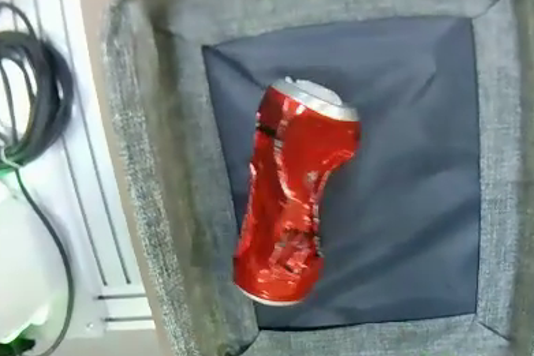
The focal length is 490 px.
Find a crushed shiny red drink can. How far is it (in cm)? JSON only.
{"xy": [307, 132], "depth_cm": 25.9}
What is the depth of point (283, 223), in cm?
28.1
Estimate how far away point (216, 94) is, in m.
0.291
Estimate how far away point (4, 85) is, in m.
0.438
